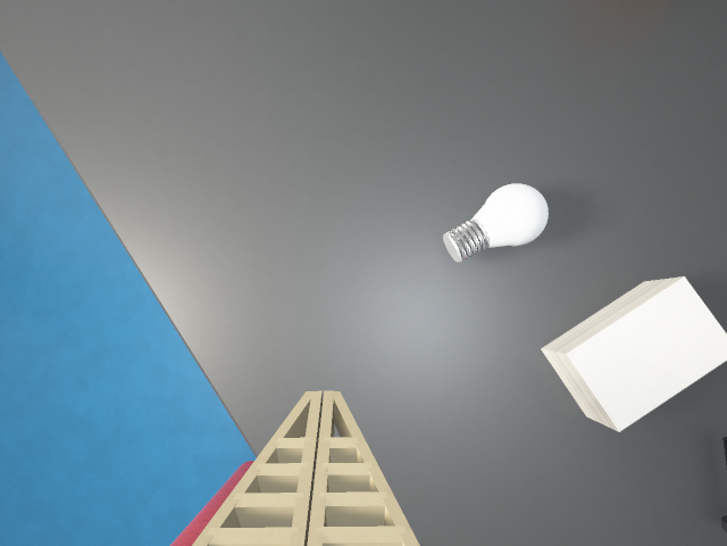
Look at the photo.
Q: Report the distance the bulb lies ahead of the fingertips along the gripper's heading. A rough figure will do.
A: Roughly 91 mm.
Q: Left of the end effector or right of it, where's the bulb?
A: Right, no doubt.
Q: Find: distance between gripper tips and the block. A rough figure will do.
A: That's about 147 mm.
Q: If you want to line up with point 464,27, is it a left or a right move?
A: For point 464,27, it's right.
